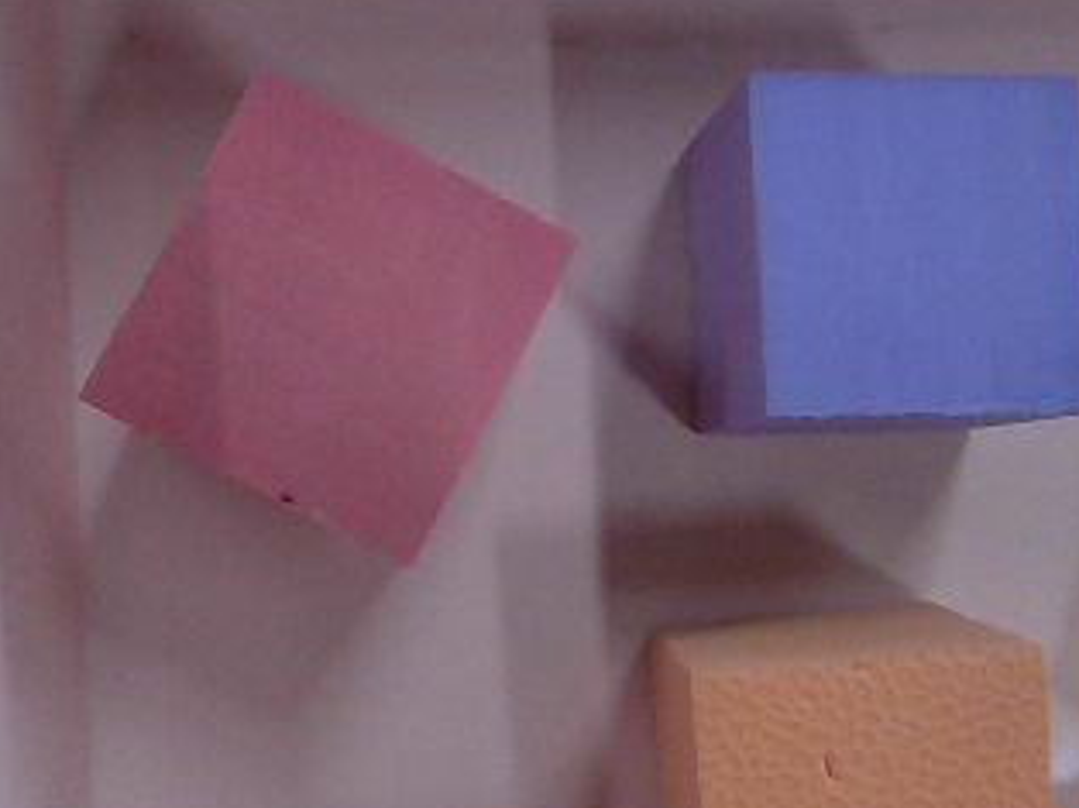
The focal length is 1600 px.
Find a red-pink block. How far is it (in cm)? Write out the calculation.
Position in the image: (331, 324)
Endpoints: (245, 482), (418, 153)
Apparent span = √((418 − 245)² + (482 − 153)²) = 372 px
True span ≈ 6.3 cm
Distance = focal length × true span ÷ apparent span = 1600 × 6.3 ÷ 372 = 27.1 cm
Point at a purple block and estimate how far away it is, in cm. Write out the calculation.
Position in the image: (888, 225)
Endpoints: (889, 77), (898, 424)
Apparent span = √((898 − 889)² + (424 − 77)²) = 347 px
True span ≈ 6.2 cm
Distance = focal length × true span ÷ apparent span = 1600 × 6.2 ÷ 347 = 28.6 cm
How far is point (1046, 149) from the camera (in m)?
0.288
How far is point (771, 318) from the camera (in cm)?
28.0
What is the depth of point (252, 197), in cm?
27.5
